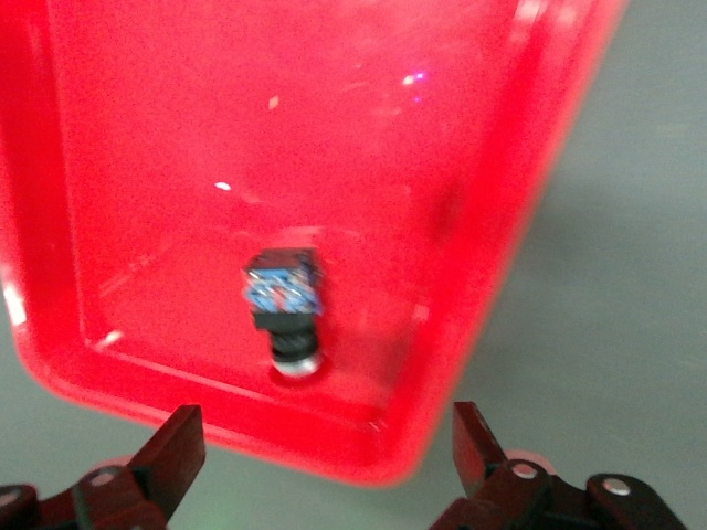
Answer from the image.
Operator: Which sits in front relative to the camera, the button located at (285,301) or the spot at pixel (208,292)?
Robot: button located at (285,301)
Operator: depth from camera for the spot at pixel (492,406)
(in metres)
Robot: 0.270
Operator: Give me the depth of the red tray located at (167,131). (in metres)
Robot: 0.220
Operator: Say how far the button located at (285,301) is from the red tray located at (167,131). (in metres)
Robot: 0.107
